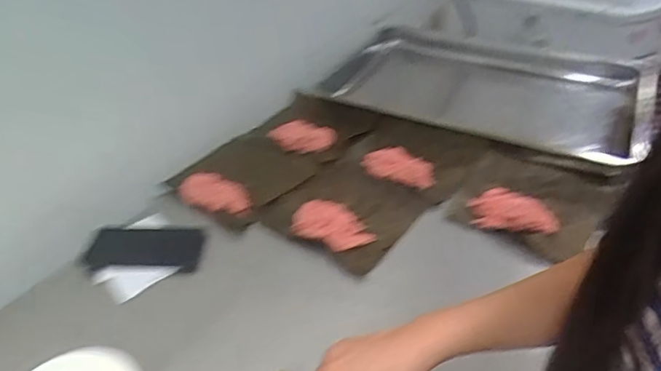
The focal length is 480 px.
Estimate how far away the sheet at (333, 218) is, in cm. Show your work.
Opposite edges: (258, 216), (427, 205)
Actual size across the view ≈ 26.3 cm
Size in the image = sqrt((427 - 258)^2 + (216 - 205)^2) = 169 px
Distance from the camera = focal length * actual size / size in the image = 480 * 26.3 / 169 = 74.7 cm
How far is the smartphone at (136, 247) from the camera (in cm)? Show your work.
Opposite edges: (88, 248), (202, 250)
Actual size across the view ≈ 16.9 cm
Size in the image = sqrt((202 - 88)^2 + (250 - 248)^2) = 114 px
Distance from the camera = focal length * actual size / size in the image = 480 * 16.9 / 114 = 71.2 cm
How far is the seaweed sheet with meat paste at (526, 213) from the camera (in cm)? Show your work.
Opposite edges: (468, 174), (597, 230)
Actual size across the view ≈ 21.7 cm
Size in the image = sqrt((597 - 468)^2 + (230 - 174)^2) = 141 px
Distance from the camera = focal length * actual size / size in the image = 480 * 21.7 / 141 = 73.9 cm
